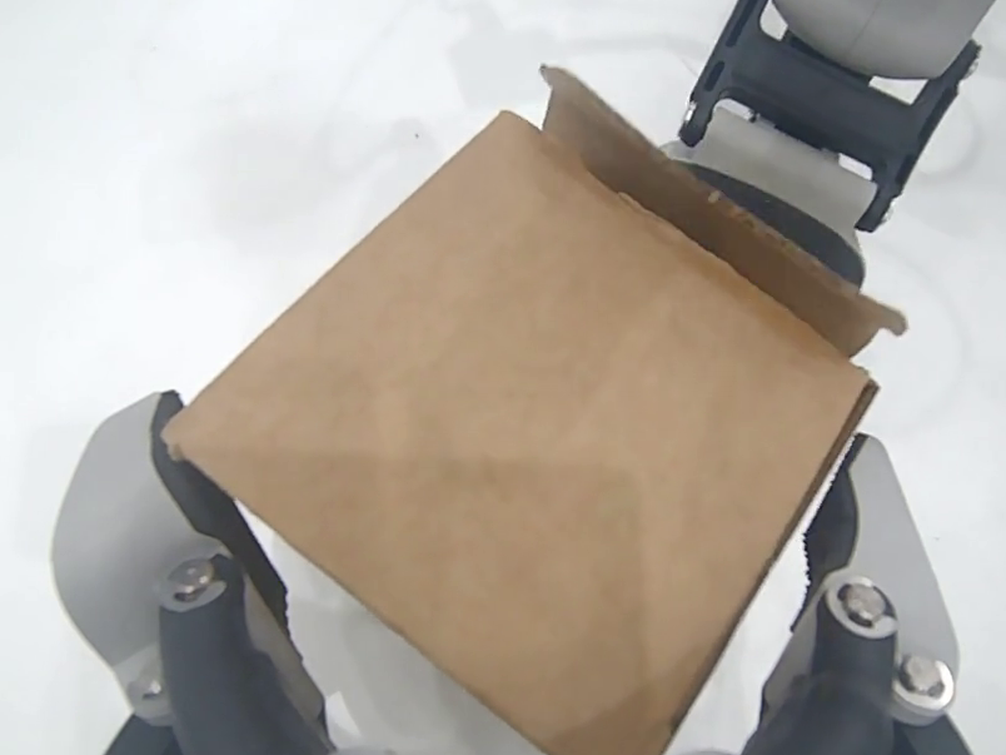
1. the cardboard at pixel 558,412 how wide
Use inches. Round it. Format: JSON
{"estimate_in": 3}
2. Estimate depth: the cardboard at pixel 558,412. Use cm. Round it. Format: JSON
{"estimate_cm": 9}
